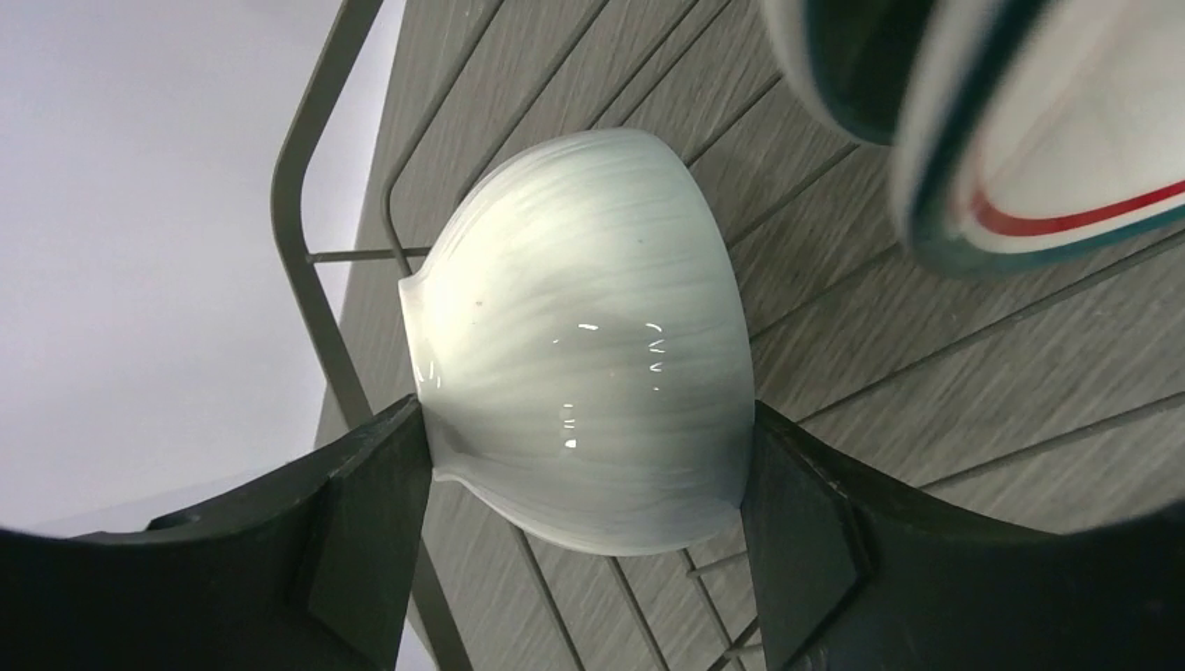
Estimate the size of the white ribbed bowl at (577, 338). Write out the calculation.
Real size ≈ 9.0 cm
Edge pixels: (536, 147), (624, 554)
Apparent size = √((624 − 536)² + (554 − 147)²) = 416 px
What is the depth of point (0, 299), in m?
0.316
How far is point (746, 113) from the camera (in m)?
0.208
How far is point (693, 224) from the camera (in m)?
0.122
